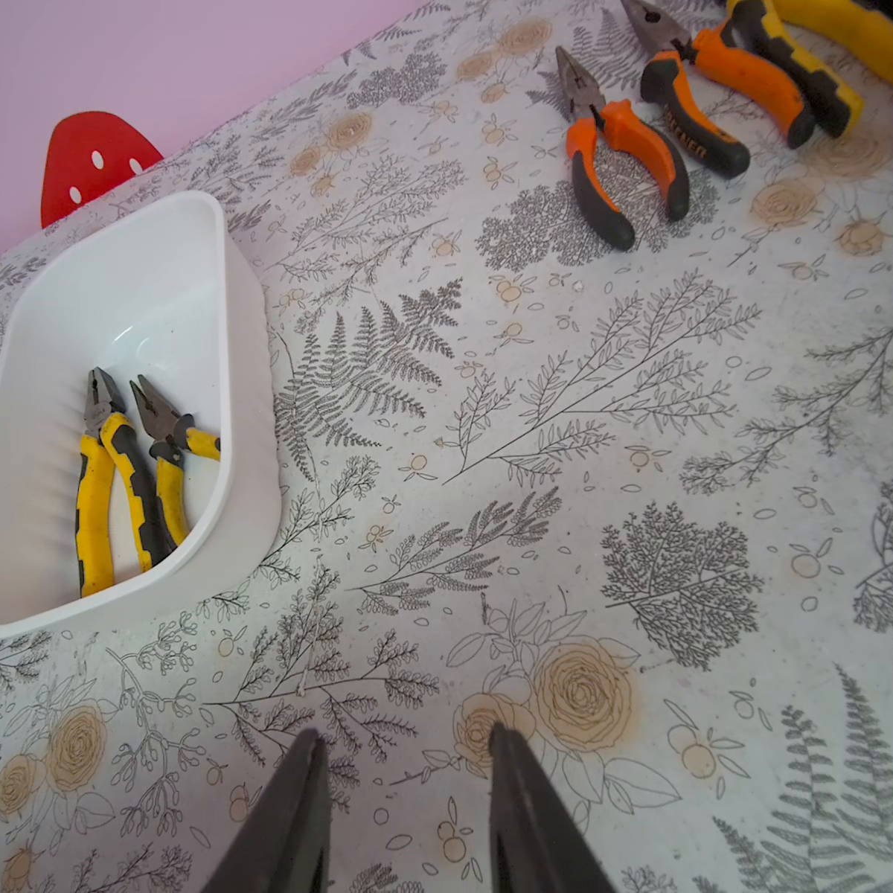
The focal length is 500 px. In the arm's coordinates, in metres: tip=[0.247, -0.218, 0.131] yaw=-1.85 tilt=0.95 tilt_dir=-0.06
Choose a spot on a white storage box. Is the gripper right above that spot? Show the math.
White storage box: at (149, 299)
Going straight down, the gripper lands at: (511, 733)
Gap right in the picture ≈ -0.233 m
Gap up in the picture ≈ 0.259 m
Picture right, in the arm's axes = (cos(yaw), sin(yaw)) = (cos(-1.85), sin(-1.85)) = (-0.276, -0.961)
Picture up, in the arm's axes = (-sin(yaw), cos(yaw)) = (0.961, -0.276)
Move = gap right × picture right + gap up × picture up = -0.233 × (-0.276, -0.961) + 0.259 × (0.961, -0.276) = (0.313, 0.152) m
Goal = tip + move = (0.247, -0.218) + (0.313, 0.152) = (0.560, -0.066) m
Length of the move = √(0.313² + 0.152²) = 0.348 m
Lined up (within 0.02 m)? 0.348 ≥ 0.02, so no
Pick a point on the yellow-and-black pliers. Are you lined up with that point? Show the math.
Yellow-and-black pliers: at (173, 429)
Going straight down, the gripper lands at: (511, 733)
Gap right in the picture ≈ -0.187 m
Gap up in the picture ≈ 0.152 m
Picture right, in the arm's axes = (cos(yaw), sin(yaw)) = (cos(-1.85), sin(-1.85)) = (-0.276, -0.961)
Picture up, in the arm's axes = (-sin(yaw), cos(yaw)) = (0.961, -0.276)
Move = gap right × picture right + gap up × picture up = -0.187 × (-0.276, -0.961) + 0.152 × (0.961, -0.276) = (0.198, 0.138) m
Goal = tip + move = (0.247, -0.218) + (0.198, 0.138) = (0.445, -0.080) m
Length of the move = √(0.198² + 0.138²) = 0.241 m
Lined up (within 0.02 m)? 0.241 ≥ 0.02, so no
